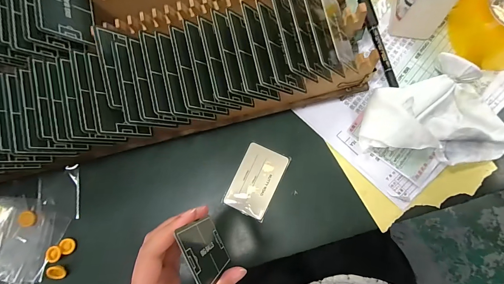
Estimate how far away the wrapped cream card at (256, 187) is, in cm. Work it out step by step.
Edge pixels: (271, 150), (241, 213)
True span ≈ 8.7 cm
Apparent span = sqrt((271 - 241)^2 + (213 - 150)^2) = 70 px
Focal length ≈ 270 px
Distance from the camera = focal length * true span / apparent span = 270 * 8.7 / 70 = 33.6 cm
